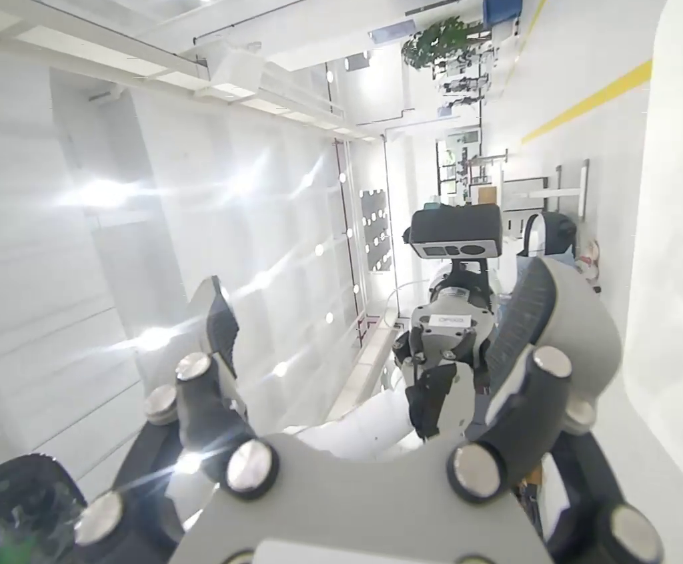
the spot at pixel <51, 360> observed depth - 12.6 feet
depth reading for the spot at pixel <66, 180> - 12.9 feet
the spot at pixel <336, 53> camera depth - 15.3 feet
Distance (the spot at pixel <410, 346>, the spot at pixel <66, 180>) - 17.2 feet
the spot at pixel <410, 346> depth - 0.8 feet
range to the spot at pixel <273, 227> - 19.0 feet
lens-to-spot at pixel <452, 51> distance - 14.5 feet
point-to-point distance the spot at pixel <51, 360>–the spot at pixel <273, 227> - 11.3 feet
